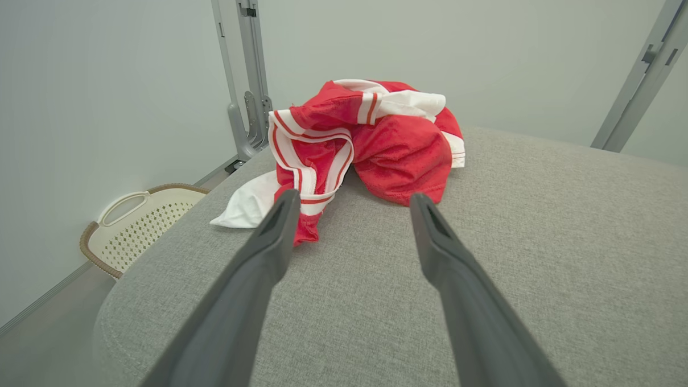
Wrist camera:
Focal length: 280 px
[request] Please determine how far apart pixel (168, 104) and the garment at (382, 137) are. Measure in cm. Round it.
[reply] The distance is about 60cm.
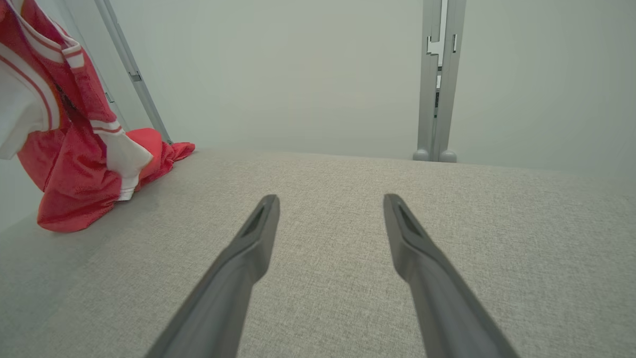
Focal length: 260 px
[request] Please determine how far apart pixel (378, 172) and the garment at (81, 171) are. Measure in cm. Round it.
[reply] The distance is about 39cm.
